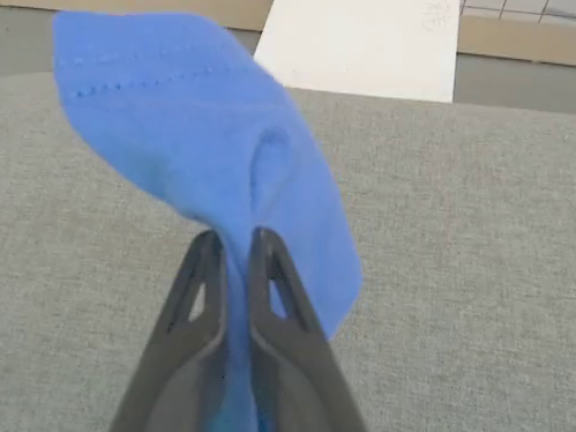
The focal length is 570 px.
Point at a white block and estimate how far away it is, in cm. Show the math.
Pixel: (359, 36)
Opposite edges: (267, 17), (457, 33)
Apparent size = √((457 − 267)² + (33 − 17)²) = 191 px
Physical size ≈ 22.1 cm
Distance from the camera = focal length × physical size / apparent size = 570 × 22.1 / 191 = 66.0 cm
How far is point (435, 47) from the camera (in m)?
0.632
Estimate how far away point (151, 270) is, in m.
0.249
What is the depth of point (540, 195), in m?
0.251
